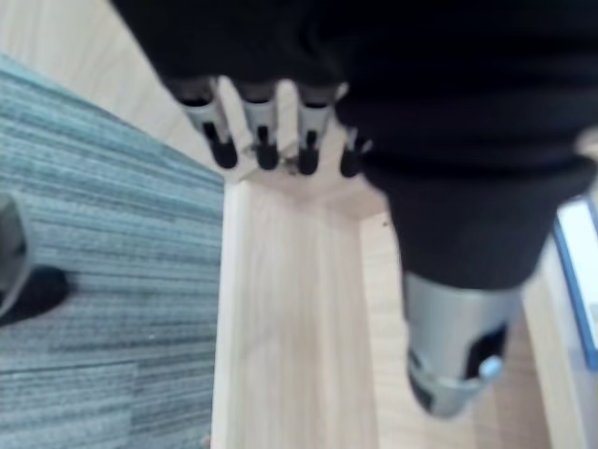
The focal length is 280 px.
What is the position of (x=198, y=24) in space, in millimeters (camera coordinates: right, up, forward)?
(-22, 42, 58)

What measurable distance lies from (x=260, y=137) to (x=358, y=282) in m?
0.593

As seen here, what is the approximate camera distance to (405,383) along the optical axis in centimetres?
58.0

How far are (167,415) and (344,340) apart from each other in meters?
0.345

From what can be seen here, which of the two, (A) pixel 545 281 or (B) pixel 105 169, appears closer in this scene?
(A) pixel 545 281

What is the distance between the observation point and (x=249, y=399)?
43.5 cm

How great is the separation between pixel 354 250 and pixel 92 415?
0.556m

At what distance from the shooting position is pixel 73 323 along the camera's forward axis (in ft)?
1.213

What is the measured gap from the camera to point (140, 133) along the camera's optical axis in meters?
0.491

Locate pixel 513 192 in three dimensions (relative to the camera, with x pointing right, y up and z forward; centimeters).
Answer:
(2.9, 0.5, 4.0)

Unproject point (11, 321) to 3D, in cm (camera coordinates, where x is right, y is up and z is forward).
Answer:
(-33.9, -10.5, 32.1)

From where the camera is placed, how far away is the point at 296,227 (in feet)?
1.919

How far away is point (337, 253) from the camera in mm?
655

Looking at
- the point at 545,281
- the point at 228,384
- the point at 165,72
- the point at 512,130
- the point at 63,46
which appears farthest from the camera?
the point at 228,384

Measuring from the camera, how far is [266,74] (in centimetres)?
6.9

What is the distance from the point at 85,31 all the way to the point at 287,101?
0.221 m

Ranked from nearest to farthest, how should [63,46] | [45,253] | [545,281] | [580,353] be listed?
[545,281] → [580,353] → [63,46] → [45,253]

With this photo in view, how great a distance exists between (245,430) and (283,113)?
45.7cm

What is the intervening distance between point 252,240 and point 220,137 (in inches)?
15.24

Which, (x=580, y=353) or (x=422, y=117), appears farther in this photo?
(x=580, y=353)

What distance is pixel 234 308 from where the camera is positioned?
46.7 cm

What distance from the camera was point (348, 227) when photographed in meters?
0.708

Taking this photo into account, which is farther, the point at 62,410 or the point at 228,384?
the point at 228,384
